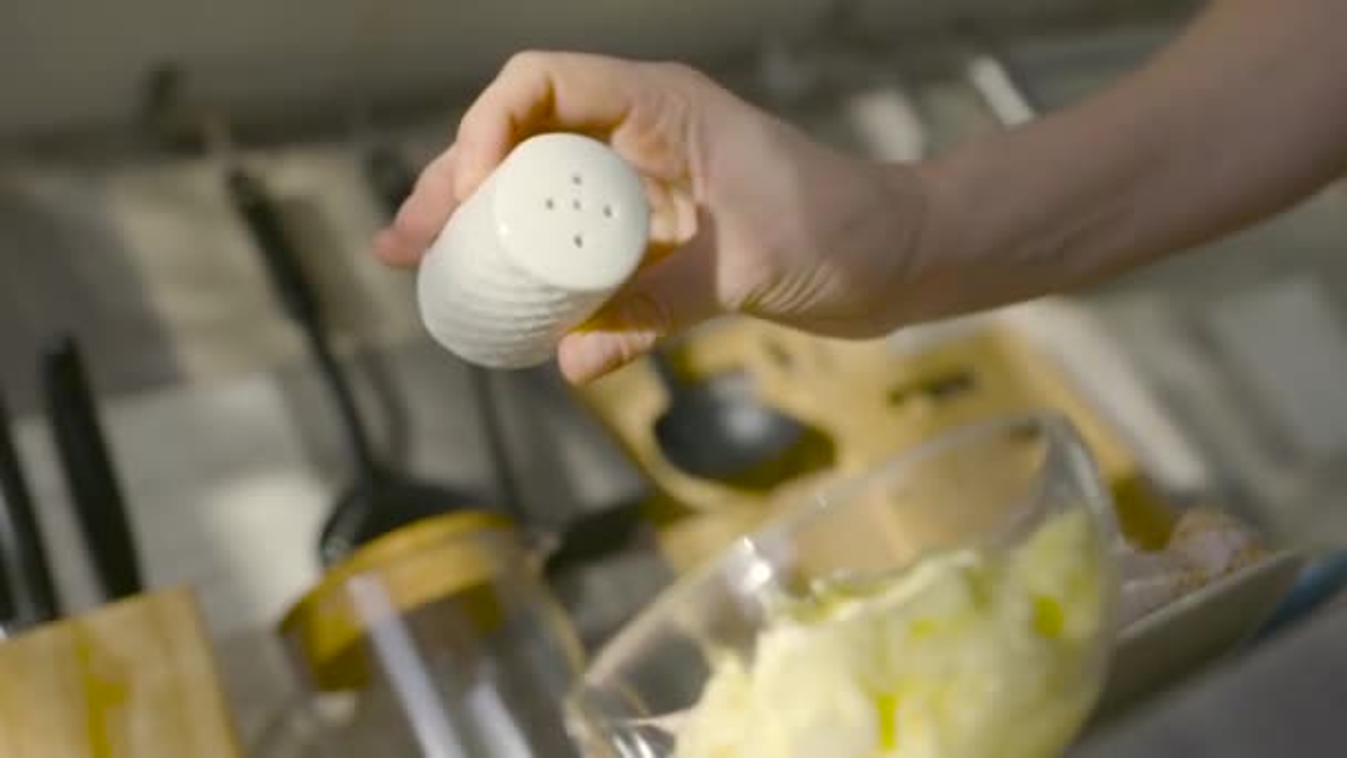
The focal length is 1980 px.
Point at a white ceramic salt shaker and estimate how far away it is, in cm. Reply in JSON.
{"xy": [535, 251], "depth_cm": 56.7}
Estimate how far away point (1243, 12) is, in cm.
74.6
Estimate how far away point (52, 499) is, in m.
0.84
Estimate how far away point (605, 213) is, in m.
0.57
